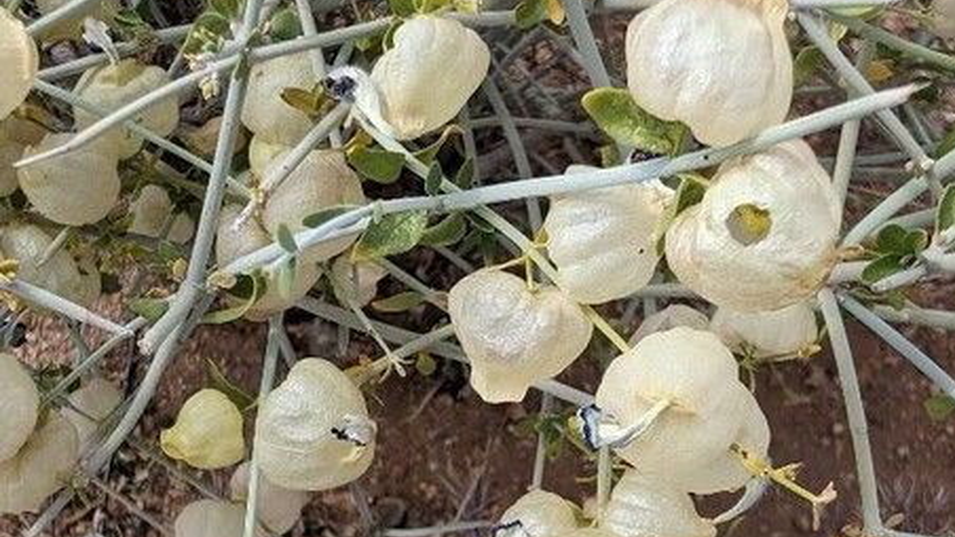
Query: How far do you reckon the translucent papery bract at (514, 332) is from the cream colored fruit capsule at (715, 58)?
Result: 5.2 centimetres.
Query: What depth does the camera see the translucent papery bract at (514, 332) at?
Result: 27.3 centimetres.
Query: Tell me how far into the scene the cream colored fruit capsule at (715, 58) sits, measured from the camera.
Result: 23.6 centimetres.
